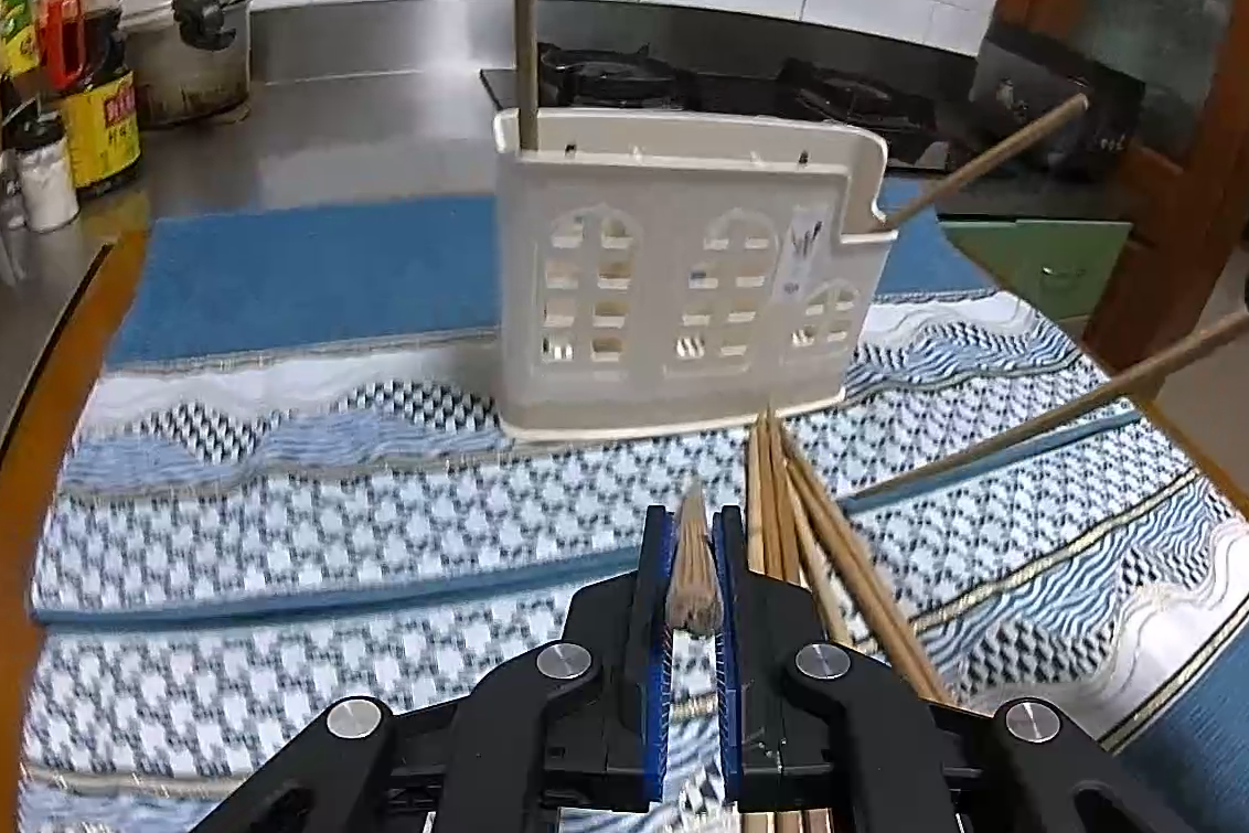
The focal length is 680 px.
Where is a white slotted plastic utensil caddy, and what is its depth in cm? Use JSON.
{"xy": [691, 271], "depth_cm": 28.8}
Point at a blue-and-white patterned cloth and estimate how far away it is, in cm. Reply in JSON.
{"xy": [287, 525], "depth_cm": 24.6}
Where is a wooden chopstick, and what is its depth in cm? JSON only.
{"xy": [1071, 107], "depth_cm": 26.5}
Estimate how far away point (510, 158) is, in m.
0.24
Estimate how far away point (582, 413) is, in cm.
32.1
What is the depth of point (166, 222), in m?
0.40
